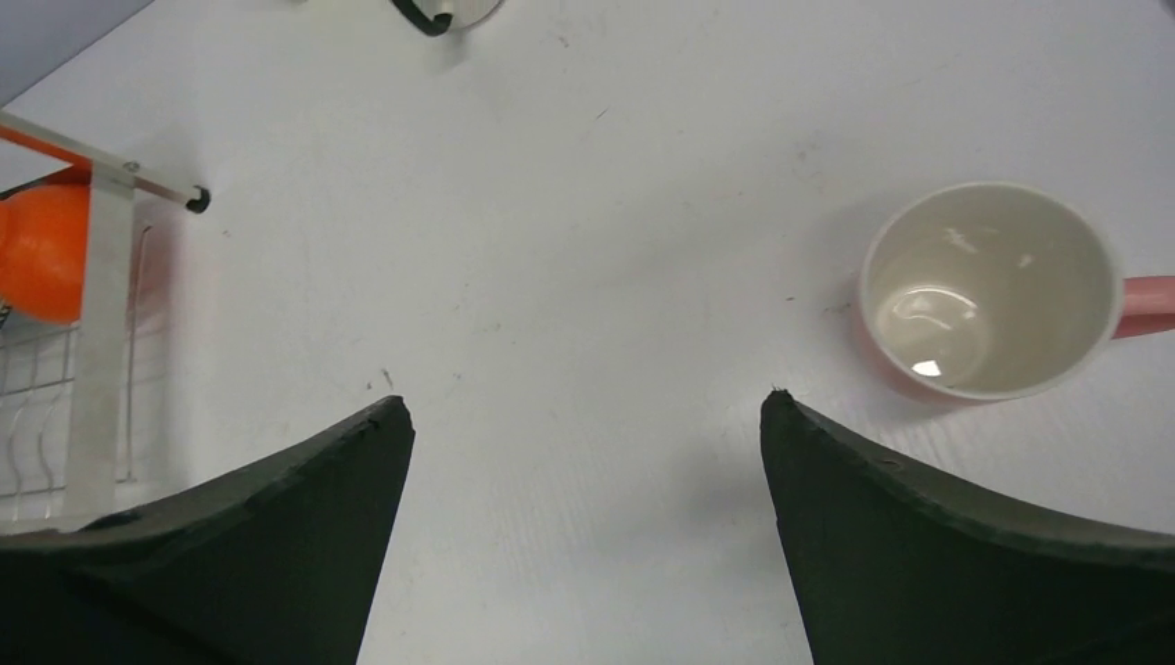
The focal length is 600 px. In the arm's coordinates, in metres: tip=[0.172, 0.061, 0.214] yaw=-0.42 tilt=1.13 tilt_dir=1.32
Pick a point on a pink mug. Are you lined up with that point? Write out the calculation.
Pink mug: pixel (991, 291)
Spot straight below the gripper: (705, 443)
Error right in the picture ≈ 0.141 m
Error up in the picture ≈ 0.066 m
Picture right, in the arm's axes = (cos(yaw), sin(yaw)) = (cos(-0.42), sin(-0.42)) = (0.913, -0.408)
Picture up, in the arm's axes = (-sin(yaw), cos(yaw)) = (0.408, 0.913)
Move = error right × picture right + error up × picture up = 0.141 × (0.913, -0.408) + 0.066 × (0.408, 0.913) = (0.156, 0.003) m
New position = tip + move = (0.172, 0.061) + (0.156, 0.003) = (0.328, 0.064) m
Length of the move = √(0.156² + 0.003²) = 0.156 m
Lined up (within 0.02 m)? 0.156 ≥ 0.02, so no
